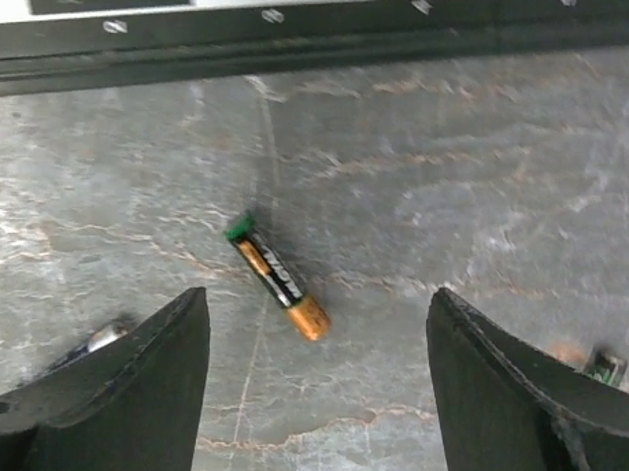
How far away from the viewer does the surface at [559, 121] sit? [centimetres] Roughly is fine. It's about 18 centimetres away.
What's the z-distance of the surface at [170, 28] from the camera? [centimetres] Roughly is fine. Close to 13 centimetres.
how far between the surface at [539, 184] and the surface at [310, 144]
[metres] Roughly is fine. Best guess: 0.07 metres.
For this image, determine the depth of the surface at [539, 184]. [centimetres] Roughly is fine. Close to 18 centimetres.
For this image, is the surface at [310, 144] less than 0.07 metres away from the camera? no
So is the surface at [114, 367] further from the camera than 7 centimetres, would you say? yes
